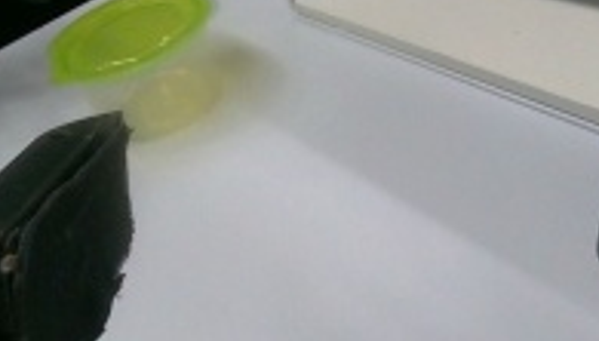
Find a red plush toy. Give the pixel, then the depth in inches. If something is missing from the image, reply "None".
None
Find the tub. Give the pixel, then the depth in inches. If something is missing from the image, reply "None".
(133,32), 16.0 in
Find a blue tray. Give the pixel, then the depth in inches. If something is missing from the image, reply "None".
None
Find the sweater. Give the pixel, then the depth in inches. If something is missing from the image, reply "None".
None
